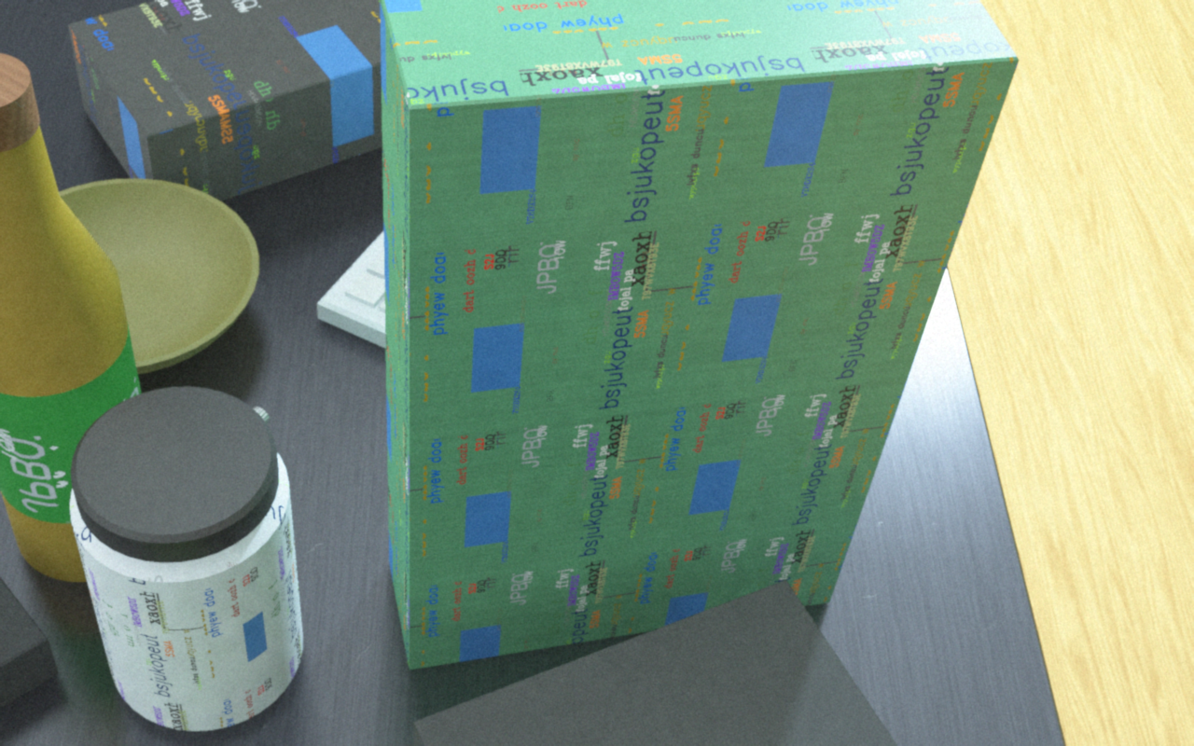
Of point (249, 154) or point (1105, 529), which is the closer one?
point (249, 154)

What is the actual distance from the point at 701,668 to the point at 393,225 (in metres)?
0.179

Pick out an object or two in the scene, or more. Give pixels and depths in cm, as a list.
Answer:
- jar (189, 556): 52.2 cm

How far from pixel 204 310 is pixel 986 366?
1.369 m

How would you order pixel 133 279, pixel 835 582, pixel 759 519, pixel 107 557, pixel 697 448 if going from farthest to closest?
pixel 133 279 → pixel 835 582 → pixel 759 519 → pixel 697 448 → pixel 107 557

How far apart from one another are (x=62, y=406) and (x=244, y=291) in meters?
0.170

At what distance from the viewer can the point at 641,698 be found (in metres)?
0.519

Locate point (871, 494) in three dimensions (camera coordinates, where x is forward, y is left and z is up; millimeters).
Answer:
(712, -124, -55)

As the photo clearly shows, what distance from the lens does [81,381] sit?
564 mm

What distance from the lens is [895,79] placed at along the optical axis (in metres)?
0.455

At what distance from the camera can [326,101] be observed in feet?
2.619

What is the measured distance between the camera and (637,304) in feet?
1.643

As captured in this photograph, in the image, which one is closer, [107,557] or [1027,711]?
[107,557]

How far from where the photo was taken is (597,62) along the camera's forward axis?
1.448 feet

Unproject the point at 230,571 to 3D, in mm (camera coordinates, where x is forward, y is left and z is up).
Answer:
(533, 124, -67)

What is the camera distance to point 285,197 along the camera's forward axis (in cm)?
81.0

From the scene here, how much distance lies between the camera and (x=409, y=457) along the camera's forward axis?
532 mm

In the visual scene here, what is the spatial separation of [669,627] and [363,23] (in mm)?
418
